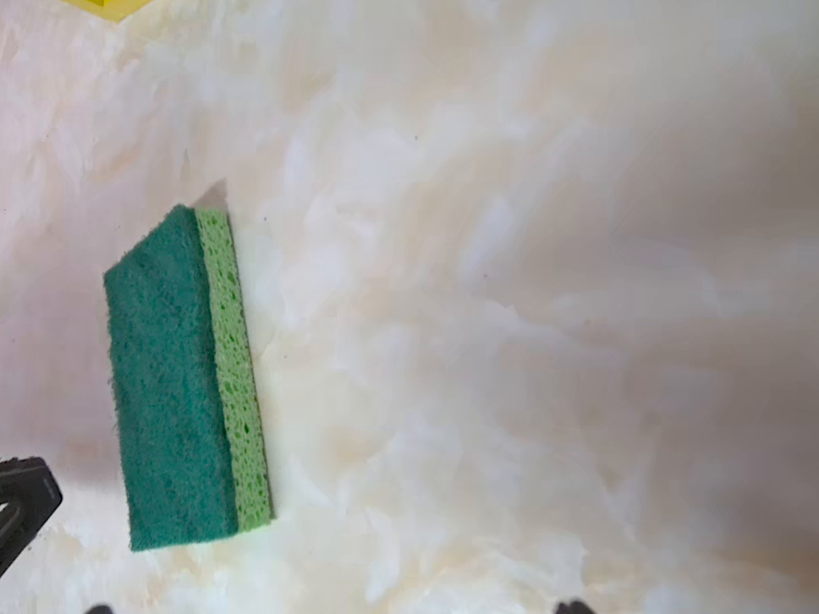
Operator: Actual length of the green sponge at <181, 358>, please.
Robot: Around 0.113 m long.
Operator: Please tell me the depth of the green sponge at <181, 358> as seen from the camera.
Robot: Roughly 0.212 m.
